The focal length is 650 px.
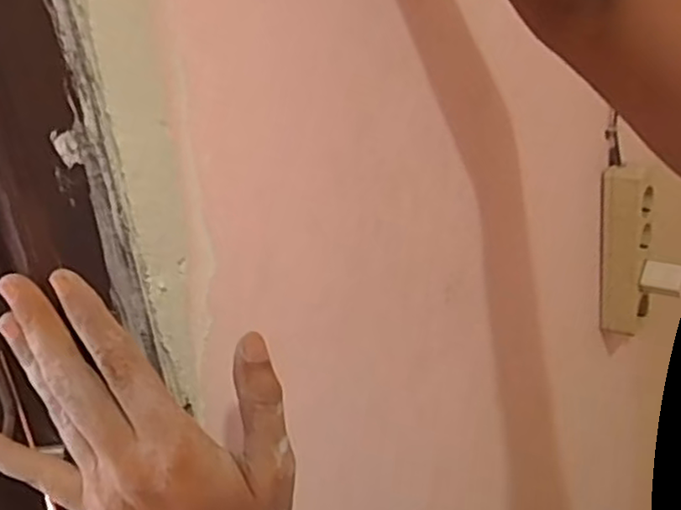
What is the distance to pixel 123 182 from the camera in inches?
11.46

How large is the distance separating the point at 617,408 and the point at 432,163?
701 millimetres

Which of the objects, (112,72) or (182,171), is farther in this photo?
(182,171)

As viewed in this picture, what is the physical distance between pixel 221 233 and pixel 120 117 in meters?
0.079

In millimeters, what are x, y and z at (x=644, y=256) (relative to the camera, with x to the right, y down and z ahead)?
(361, 1, 768)

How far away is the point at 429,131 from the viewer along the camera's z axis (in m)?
0.462

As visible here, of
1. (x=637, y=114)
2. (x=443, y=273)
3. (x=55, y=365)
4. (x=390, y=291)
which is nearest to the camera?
(x=55, y=365)

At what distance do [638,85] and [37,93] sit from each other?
29.1 cm

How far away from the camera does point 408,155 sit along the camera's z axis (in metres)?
0.450

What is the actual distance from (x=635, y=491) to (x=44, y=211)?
1042 millimetres

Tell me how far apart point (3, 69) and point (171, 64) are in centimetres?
7.5

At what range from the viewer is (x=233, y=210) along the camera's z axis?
1.116ft

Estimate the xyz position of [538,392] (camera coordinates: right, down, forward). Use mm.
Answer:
(203, 142, 662)

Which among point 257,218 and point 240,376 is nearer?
point 240,376

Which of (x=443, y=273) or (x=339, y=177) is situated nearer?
(x=339, y=177)

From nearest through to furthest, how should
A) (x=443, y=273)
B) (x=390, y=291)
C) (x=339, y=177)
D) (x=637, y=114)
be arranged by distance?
(x=637, y=114)
(x=339, y=177)
(x=390, y=291)
(x=443, y=273)

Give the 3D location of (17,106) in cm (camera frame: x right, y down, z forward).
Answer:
(-12.9, -5.9, 25.7)

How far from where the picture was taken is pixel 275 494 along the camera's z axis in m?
0.278

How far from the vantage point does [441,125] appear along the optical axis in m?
0.474

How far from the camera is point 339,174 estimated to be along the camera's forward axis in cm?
40.0

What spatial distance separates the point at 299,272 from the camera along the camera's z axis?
0.381 m

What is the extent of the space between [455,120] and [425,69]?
0.056m

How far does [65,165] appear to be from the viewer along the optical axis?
0.888ft
